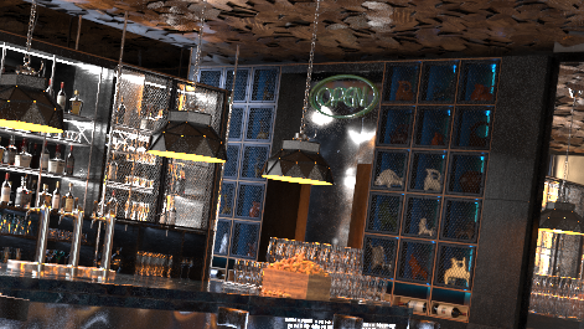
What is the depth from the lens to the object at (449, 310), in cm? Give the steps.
Edges: (431, 308), (467, 313)
Actual size across the line of sight ~ 34.8 cm
Apparent size = sqrt((467 - 431)**2 + (313 - 308)**2) = 36 px
Focal length ~ 1100 px
Depth = focal length * actual size / apparent size = 1100 * 34.8 / 36 = 1063.3 cm
